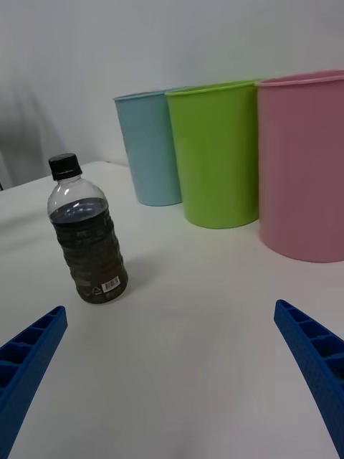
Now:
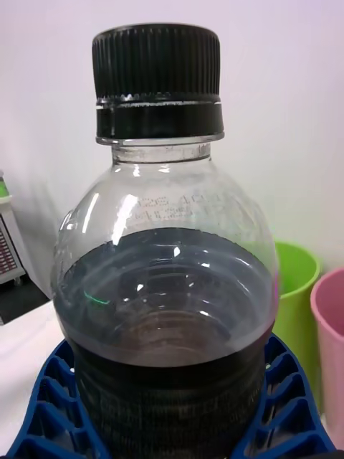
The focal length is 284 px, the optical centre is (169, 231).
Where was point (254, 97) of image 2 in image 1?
out of view
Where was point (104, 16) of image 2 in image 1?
out of view
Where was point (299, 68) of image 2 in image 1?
out of view
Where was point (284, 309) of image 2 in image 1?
[236, 93]
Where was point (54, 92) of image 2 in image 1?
out of view
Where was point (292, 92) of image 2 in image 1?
out of view
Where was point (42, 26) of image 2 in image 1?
out of view
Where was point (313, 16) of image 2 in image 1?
out of view
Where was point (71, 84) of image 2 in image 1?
out of view
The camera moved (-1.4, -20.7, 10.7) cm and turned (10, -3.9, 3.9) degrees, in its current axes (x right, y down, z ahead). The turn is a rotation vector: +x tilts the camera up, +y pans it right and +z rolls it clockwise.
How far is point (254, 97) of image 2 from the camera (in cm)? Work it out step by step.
In image 1: out of view, so can't triangulate
Estimated depth ≈ 39.2 cm
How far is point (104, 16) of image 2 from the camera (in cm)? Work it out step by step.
In image 1: out of view, so can't triangulate
Estimated depth ≈ 55.5 cm
